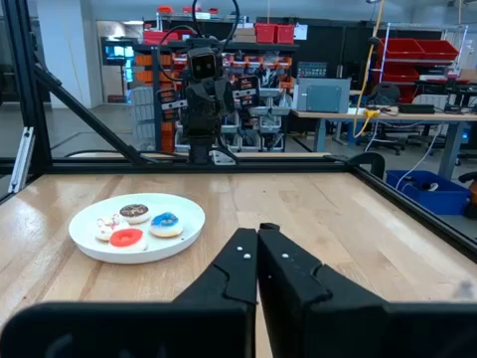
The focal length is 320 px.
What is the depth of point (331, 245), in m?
0.45
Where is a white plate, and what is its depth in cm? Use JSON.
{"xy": [161, 203], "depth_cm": 55.0}
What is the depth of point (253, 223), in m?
0.51
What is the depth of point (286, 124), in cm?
242.6
